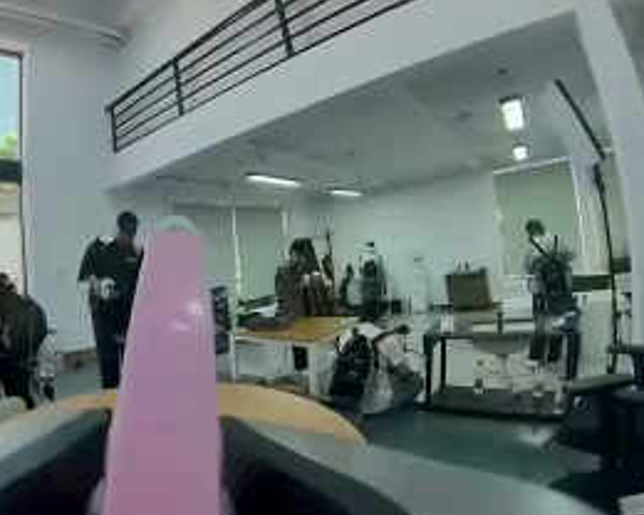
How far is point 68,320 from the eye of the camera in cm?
321.0

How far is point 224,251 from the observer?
5258 mm

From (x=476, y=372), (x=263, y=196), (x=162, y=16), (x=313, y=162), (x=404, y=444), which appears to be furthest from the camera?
(x=263, y=196)

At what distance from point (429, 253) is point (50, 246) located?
210.41 inches

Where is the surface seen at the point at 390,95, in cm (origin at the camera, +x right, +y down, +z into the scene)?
(57.5, -122.3, 288.0)

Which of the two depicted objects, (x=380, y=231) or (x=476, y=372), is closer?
(x=476, y=372)

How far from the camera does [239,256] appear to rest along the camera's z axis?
5.509 m

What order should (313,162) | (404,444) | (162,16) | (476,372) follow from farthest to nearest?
(313,162)
(162,16)
(476,372)
(404,444)

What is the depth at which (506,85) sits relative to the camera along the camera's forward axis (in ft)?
9.706

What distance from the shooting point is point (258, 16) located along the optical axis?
2677 mm

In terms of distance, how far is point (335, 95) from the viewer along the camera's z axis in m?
2.322

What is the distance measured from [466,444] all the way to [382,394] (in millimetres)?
519

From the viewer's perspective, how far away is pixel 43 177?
3.061 metres

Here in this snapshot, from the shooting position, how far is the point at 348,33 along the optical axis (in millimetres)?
2199

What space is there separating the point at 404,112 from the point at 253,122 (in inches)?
55.23

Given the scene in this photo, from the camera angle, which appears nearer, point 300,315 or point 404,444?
point 404,444

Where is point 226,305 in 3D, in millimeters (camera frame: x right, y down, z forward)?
(-1177, 629, 4667)

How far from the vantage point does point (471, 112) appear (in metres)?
3.479

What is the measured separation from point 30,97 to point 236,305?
12.858 ft

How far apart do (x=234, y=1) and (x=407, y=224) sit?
4.334 m

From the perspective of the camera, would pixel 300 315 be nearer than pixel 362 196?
Yes

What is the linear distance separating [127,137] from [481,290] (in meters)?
5.376

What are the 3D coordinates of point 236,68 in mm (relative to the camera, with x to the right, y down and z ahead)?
(-613, -1556, 2811)
